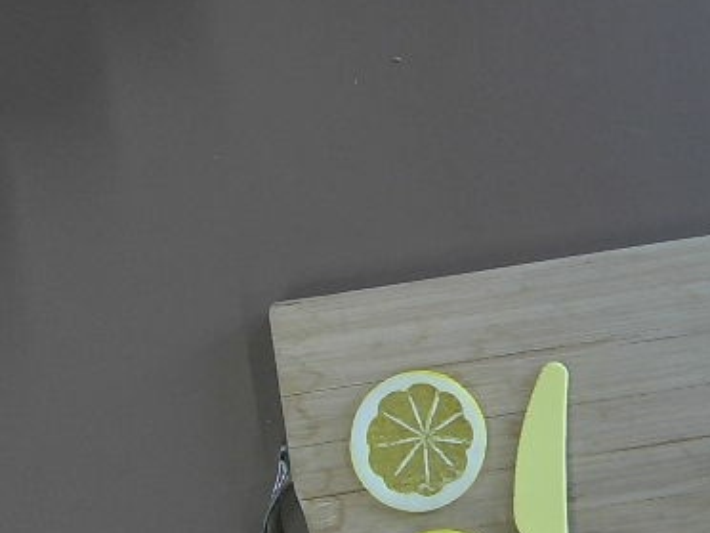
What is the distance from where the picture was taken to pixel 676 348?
0.37 metres

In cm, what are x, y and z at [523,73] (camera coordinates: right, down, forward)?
(7.6, -8.7, 39.8)

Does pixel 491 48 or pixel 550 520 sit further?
pixel 491 48

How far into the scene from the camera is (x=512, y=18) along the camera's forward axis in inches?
15.78

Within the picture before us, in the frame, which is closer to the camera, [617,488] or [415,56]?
[617,488]

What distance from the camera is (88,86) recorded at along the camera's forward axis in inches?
15.91

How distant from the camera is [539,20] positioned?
40.0cm

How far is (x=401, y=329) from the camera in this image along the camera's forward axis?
37.5 centimetres

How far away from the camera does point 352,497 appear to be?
36.8cm

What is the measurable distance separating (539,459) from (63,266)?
0.22 meters

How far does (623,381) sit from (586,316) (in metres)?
0.03

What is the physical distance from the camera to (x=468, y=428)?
36.6 centimetres

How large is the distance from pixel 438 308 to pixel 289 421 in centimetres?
7.8

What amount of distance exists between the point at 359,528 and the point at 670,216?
192 millimetres

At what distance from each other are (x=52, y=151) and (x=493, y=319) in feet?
0.68

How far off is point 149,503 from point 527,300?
0.18m

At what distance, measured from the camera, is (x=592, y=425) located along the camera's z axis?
0.37 meters

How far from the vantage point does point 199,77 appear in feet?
1.32

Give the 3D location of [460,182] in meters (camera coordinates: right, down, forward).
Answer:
(0.047, -0.038, 0.394)

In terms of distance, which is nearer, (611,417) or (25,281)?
(611,417)

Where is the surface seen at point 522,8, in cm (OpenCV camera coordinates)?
(7.6, -11.7, 40.1)
